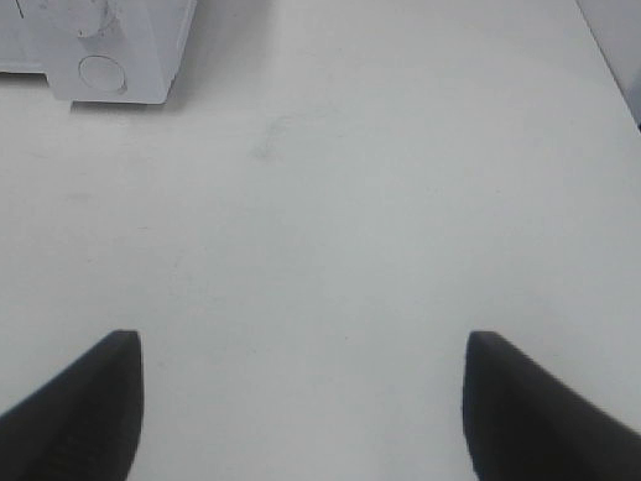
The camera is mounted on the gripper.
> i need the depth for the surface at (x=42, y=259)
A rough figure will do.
428 mm
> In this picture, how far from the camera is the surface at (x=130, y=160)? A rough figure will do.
490 mm
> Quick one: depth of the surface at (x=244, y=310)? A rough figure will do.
407 mm
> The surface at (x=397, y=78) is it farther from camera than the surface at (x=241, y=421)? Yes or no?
yes
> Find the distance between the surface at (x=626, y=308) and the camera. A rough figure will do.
420 mm
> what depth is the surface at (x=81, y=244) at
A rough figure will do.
437 mm
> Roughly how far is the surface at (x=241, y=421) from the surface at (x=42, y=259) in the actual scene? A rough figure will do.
186 mm
